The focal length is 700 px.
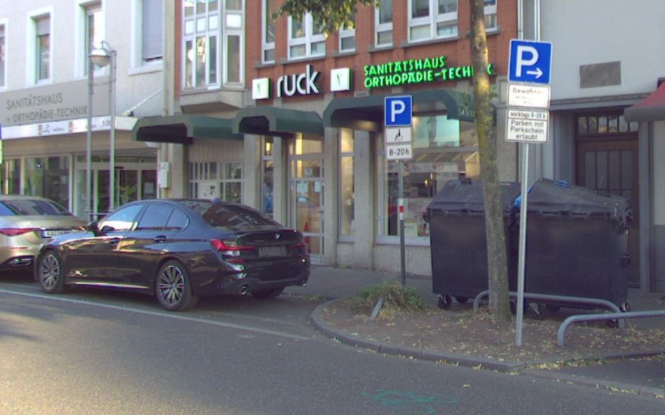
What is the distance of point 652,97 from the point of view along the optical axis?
835 centimetres

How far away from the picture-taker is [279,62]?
46.9ft

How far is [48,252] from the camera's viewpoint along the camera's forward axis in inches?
449

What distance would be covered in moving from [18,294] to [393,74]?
6.91m

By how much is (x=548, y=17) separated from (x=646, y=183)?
2970mm

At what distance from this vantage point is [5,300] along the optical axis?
34.3 feet

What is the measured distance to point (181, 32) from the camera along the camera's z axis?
1597cm

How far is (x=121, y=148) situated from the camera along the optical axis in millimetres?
17234

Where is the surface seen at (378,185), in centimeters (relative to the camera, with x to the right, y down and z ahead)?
(89, -39, 1304)

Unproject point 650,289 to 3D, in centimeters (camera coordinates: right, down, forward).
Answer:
(457, 116, 959)

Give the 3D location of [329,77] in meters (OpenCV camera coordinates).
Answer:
(-0.04, -2.44, 13.47)

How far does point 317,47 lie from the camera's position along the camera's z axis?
45.4 feet

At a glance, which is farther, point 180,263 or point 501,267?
point 180,263

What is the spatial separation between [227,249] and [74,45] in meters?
12.8

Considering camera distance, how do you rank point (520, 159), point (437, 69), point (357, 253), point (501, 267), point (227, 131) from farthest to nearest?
1. point (227, 131)
2. point (357, 253)
3. point (437, 69)
4. point (520, 159)
5. point (501, 267)

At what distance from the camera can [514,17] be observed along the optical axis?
10882 mm

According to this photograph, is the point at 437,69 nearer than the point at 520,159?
No

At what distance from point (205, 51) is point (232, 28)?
2.00 metres

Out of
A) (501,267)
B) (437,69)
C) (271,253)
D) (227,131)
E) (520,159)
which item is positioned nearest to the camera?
(501,267)

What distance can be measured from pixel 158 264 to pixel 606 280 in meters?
5.62

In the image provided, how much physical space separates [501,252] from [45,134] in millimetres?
13767

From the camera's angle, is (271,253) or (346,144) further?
(346,144)

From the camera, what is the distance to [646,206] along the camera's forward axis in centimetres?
978
